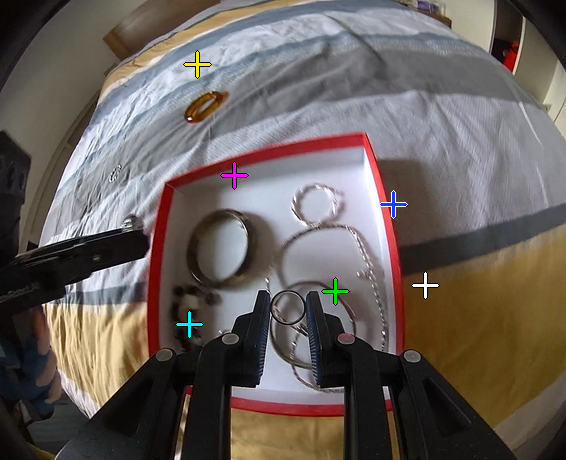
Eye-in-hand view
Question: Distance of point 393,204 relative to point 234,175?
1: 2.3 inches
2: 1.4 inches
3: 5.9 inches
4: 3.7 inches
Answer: 3

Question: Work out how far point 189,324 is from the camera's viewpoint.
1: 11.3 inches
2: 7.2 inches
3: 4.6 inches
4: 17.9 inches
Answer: 2

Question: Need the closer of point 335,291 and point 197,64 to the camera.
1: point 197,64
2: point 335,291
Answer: 2

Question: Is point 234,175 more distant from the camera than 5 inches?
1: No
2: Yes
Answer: 2

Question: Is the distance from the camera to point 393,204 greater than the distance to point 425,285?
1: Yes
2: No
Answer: 1

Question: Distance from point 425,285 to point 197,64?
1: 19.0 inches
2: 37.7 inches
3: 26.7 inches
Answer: 3

